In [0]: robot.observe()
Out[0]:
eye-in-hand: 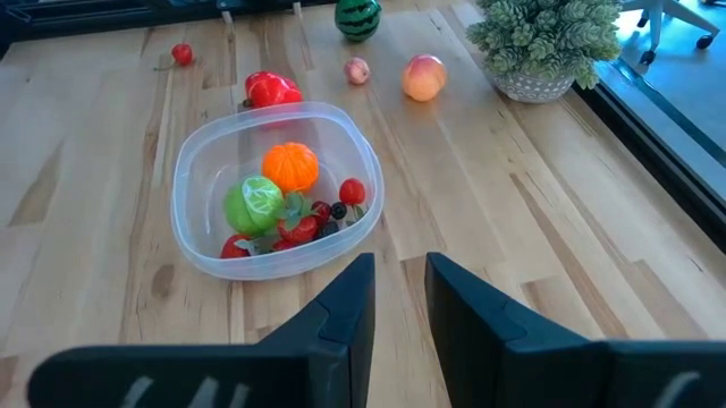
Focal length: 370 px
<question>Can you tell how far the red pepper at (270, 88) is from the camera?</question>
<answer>15.3 inches</answer>
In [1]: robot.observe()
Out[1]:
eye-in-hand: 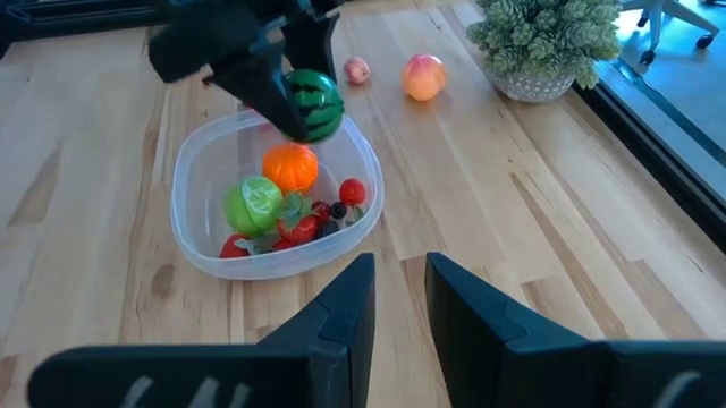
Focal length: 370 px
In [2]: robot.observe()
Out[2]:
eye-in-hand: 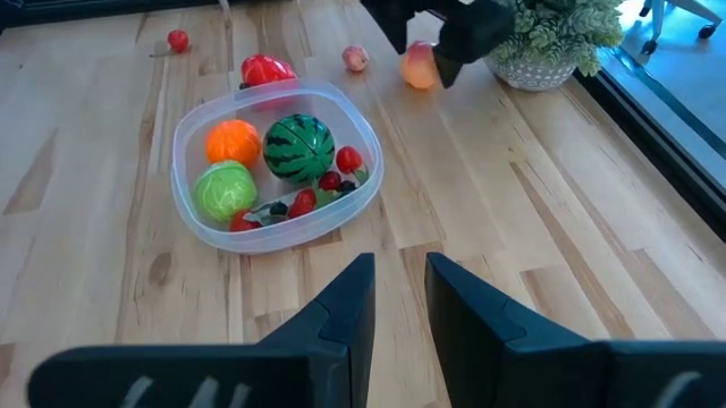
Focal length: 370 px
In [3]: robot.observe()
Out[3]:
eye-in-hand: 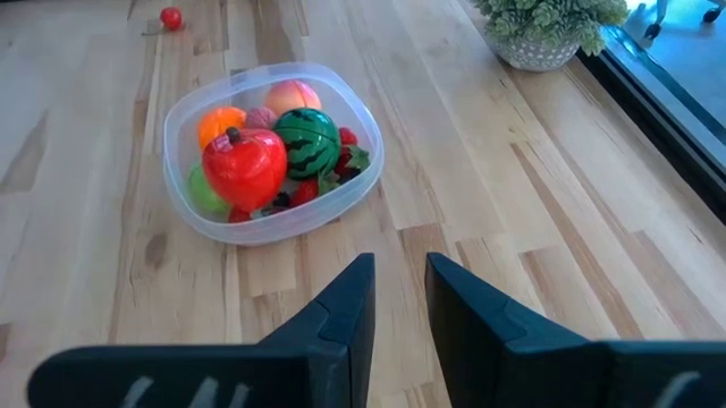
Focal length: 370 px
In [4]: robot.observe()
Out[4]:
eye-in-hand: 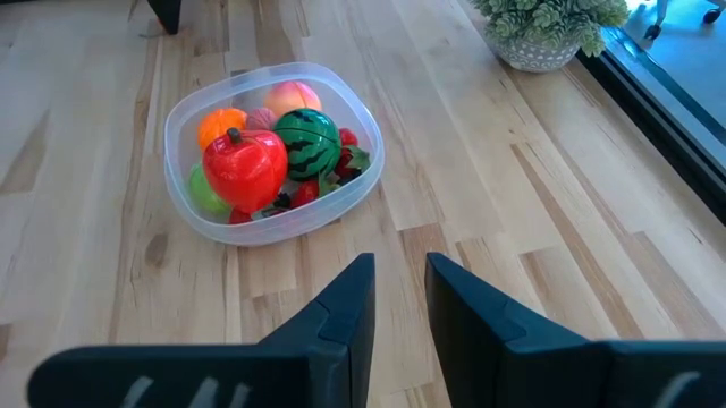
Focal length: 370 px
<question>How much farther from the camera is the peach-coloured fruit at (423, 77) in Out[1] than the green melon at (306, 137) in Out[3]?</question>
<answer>5.5 inches</answer>
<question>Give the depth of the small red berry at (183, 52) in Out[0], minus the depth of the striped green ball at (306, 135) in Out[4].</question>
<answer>8.0 inches</answer>
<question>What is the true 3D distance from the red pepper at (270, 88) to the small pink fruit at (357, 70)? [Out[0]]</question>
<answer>4.7 inches</answer>
